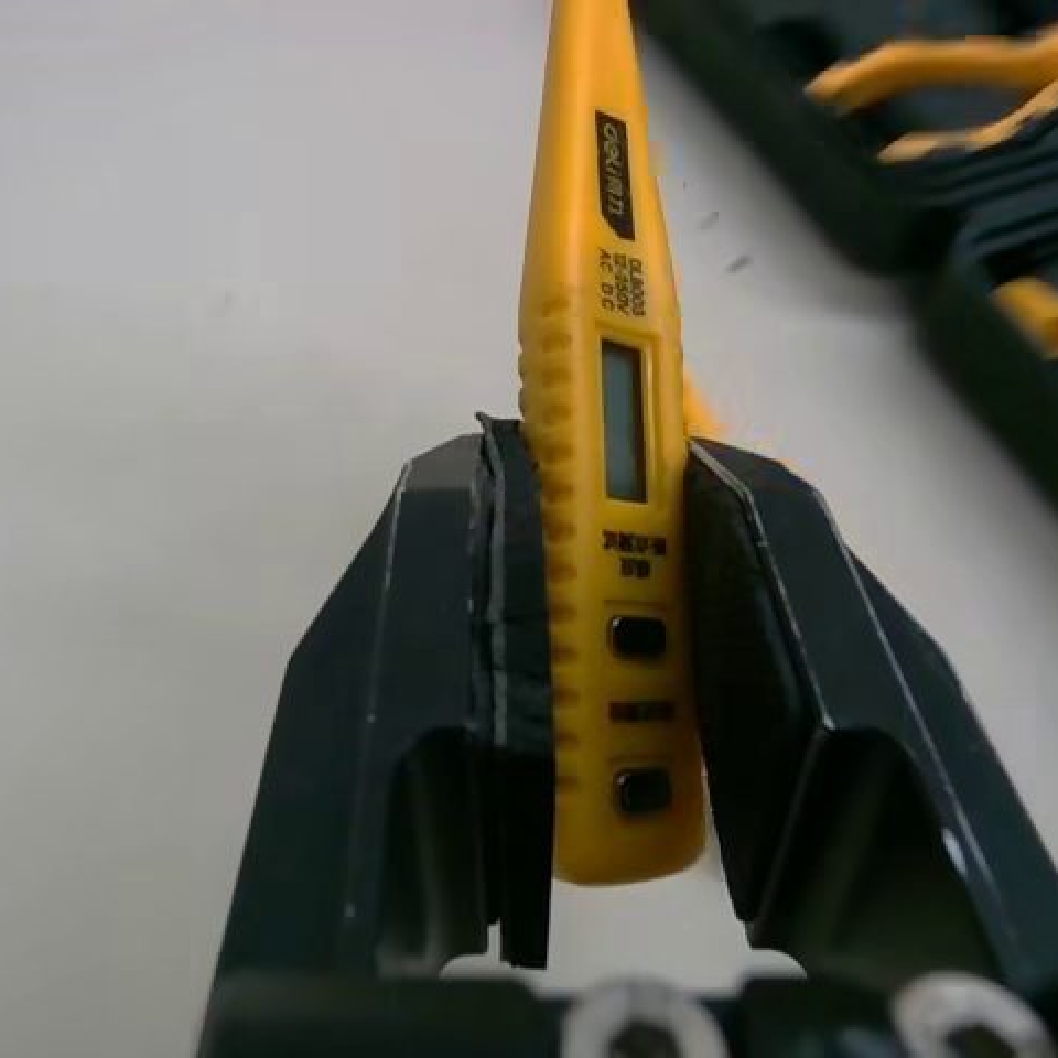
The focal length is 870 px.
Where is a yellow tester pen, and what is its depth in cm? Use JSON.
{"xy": [598, 397], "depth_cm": 8.6}
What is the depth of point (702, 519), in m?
0.08
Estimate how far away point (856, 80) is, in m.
0.27
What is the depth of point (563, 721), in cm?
7.5
